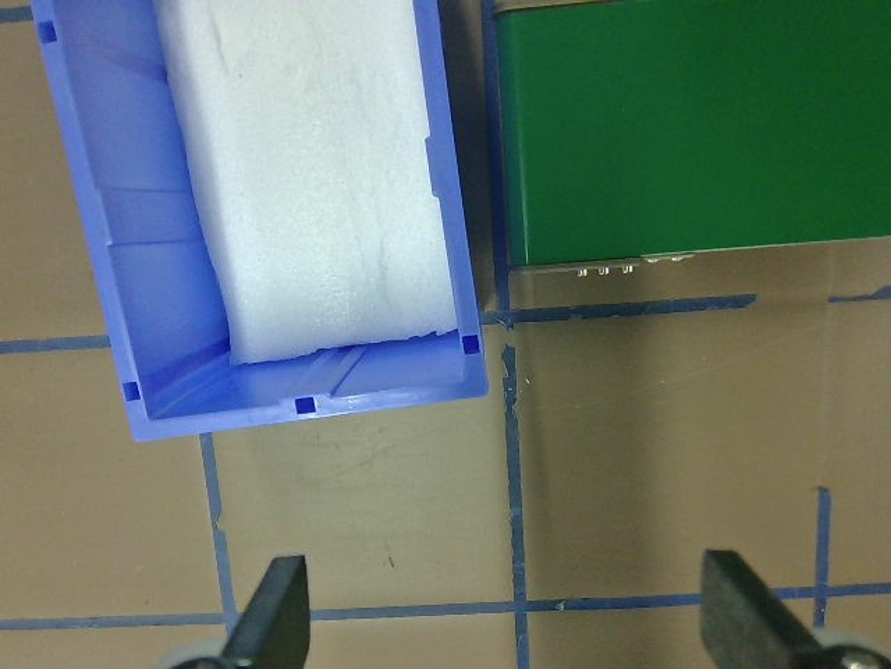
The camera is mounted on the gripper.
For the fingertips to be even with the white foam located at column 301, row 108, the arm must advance 11.4 in.
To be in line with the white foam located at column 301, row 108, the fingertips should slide 4.5 in left.
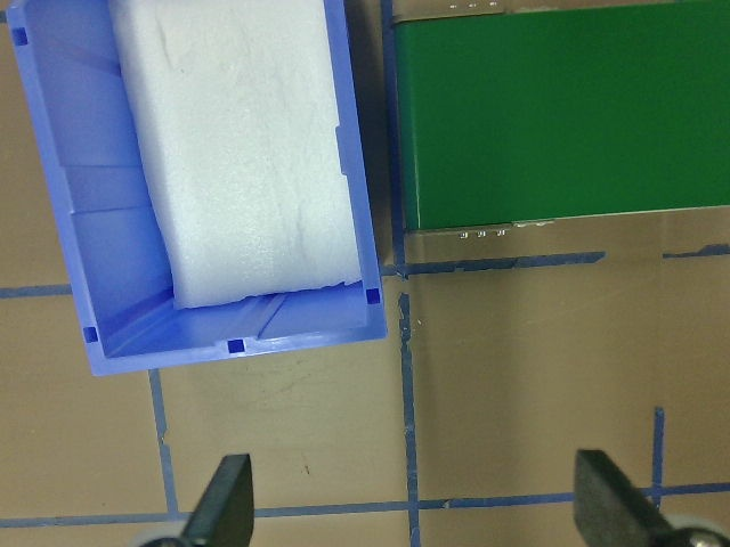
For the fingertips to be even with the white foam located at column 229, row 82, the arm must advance 11.2 in.
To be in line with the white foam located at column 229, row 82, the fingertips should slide 4.9 in left.
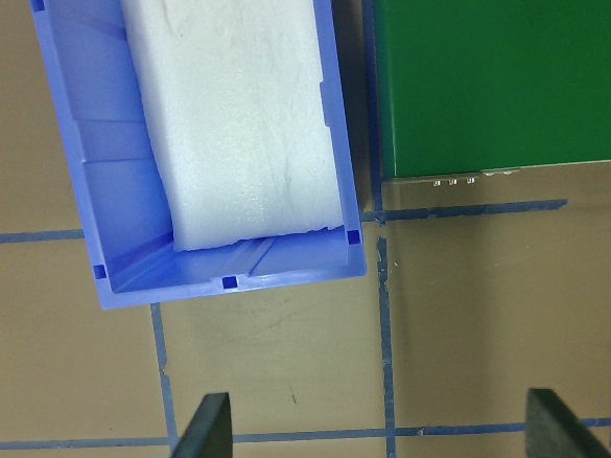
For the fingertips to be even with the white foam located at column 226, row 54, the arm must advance 11.5 in.
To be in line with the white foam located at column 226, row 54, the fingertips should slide 4.5 in left.
